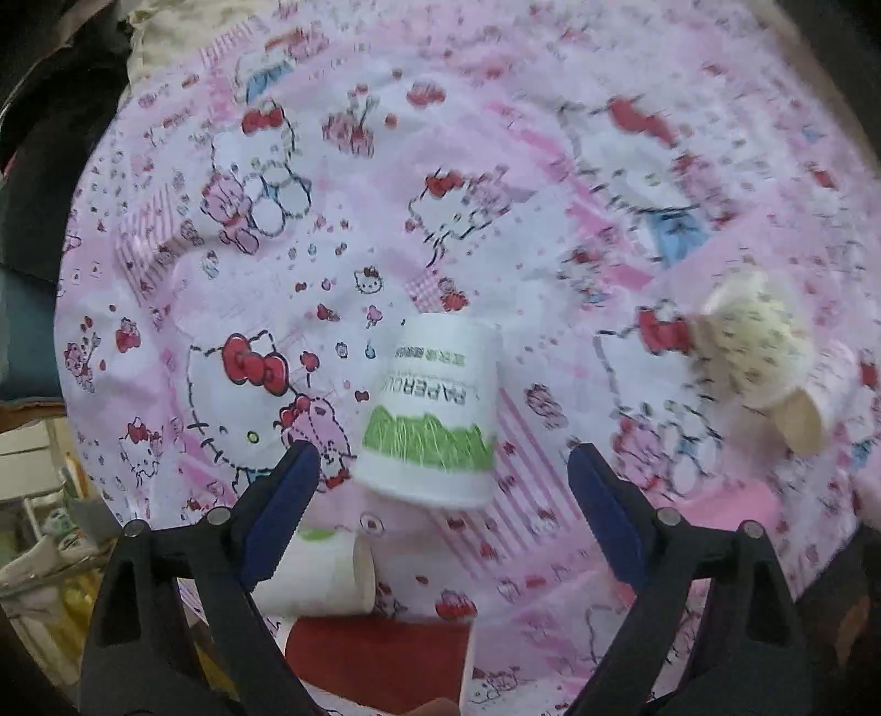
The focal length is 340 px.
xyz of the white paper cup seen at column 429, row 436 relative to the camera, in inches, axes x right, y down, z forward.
(-0.2, 1.3, 5.3)
